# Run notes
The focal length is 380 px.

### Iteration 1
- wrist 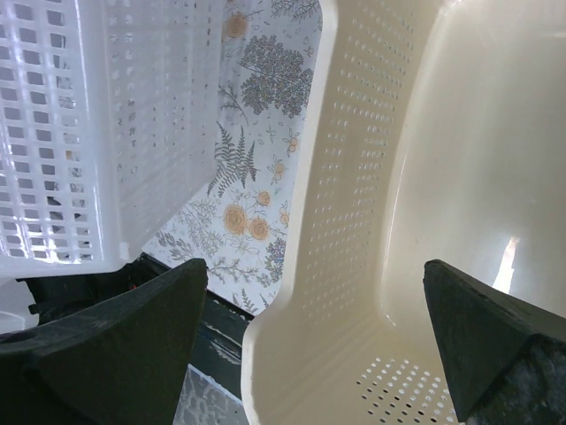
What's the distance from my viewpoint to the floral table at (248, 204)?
approximately 491 mm

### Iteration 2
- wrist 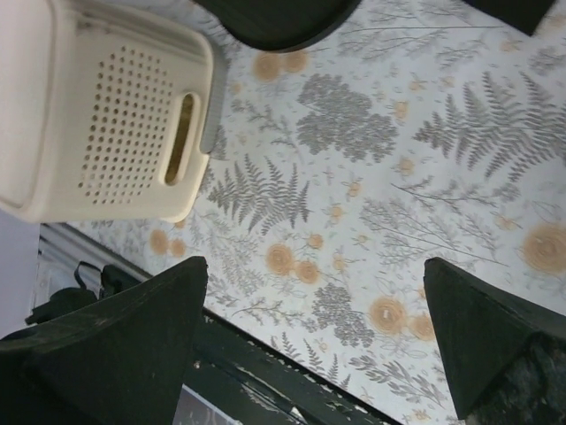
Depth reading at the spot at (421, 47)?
approximately 372 mm
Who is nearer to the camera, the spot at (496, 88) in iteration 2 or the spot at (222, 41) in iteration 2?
the spot at (496, 88) in iteration 2
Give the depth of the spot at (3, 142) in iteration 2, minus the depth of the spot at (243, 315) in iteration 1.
-99 mm
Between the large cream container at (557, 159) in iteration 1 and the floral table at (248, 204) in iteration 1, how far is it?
approximately 335 mm
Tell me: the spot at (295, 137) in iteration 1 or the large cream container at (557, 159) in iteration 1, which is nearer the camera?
the large cream container at (557, 159) in iteration 1
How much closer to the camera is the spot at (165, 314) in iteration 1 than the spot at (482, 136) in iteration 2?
236 mm
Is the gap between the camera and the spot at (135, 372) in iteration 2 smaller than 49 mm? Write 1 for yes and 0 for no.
0
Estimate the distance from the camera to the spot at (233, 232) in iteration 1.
approximately 510 mm
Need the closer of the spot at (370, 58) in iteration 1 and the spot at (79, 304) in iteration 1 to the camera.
the spot at (370, 58) in iteration 1
